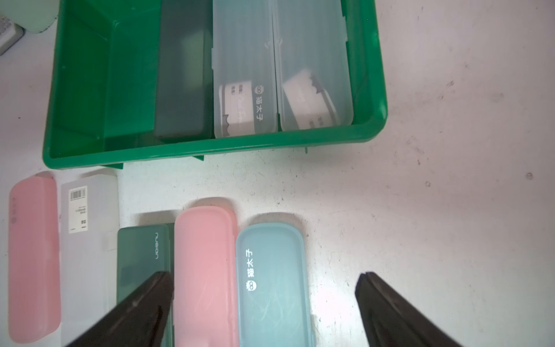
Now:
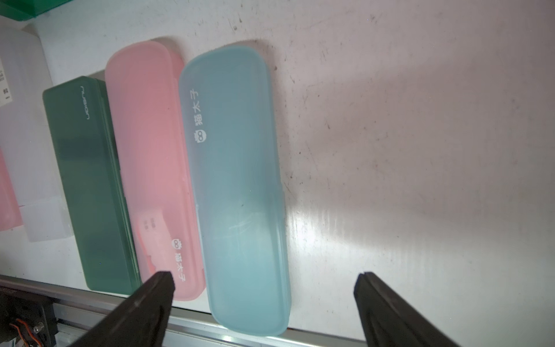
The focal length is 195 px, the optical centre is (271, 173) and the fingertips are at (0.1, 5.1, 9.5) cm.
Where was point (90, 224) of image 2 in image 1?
out of view
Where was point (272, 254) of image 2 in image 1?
out of view
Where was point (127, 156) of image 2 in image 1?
[182, 290]
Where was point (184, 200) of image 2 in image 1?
[230, 336]
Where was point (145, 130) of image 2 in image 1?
[203, 273]
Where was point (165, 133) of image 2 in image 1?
[221, 278]
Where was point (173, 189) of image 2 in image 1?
[221, 325]
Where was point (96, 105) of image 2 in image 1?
[165, 247]
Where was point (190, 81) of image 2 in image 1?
[247, 243]
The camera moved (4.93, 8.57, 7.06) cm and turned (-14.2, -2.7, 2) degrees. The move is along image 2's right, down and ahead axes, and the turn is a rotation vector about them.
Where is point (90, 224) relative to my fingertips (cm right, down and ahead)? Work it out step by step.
Same point in image 1: out of view, so can't triangulate
Depth ≈ 20.1 cm
Right of the camera ≈ -18.7 cm
Down from the camera ≈ 4.9 cm
From the fingertips = (right, down, depth) − fingertips = (-18.7, 4.9, 20.1) − (0.1, 5.1, 9.5) = (-18.8, -0.2, 10.6) cm
Is that point where the fingertips would close? no
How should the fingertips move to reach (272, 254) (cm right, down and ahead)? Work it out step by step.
Same point in image 1: out of view, so can't triangulate
Depth ≈ 16.1 cm
Right of the camera ≈ 0.1 cm
Down from the camera ≈ 6.3 cm
From the fingertips = (right, down, depth) − fingertips = (0.1, 6.3, 16.1) − (0.1, 5.1, 9.5) = (0.0, 1.2, 6.6) cm
Is that point where the fingertips would close? no
